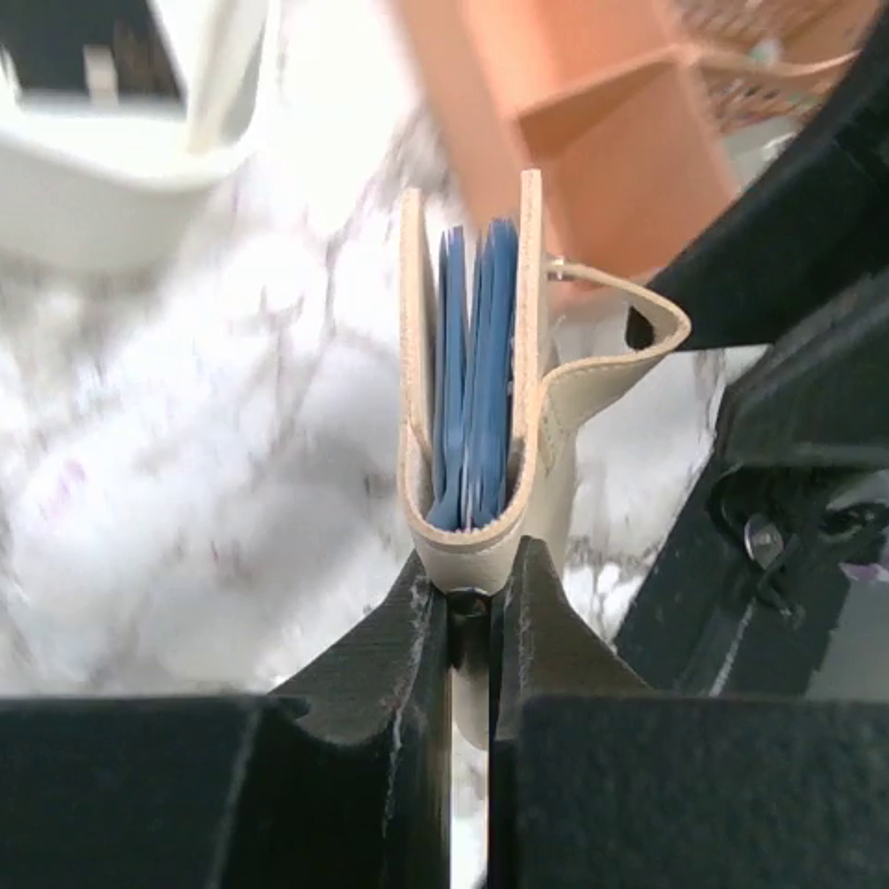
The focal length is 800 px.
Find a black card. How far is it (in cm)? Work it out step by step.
Pixel: (84, 50)
Edge pixels: (0, 52), (167, 52)
Apparent size = 167 - 0 = 167 px
Actual size: about 5.1 cm
Depth = focal length * actual size / apparent size = 800 * 5.1 / 167 = 24.4 cm
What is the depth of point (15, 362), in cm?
23.2
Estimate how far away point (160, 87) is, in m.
0.28
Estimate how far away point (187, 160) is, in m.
0.28
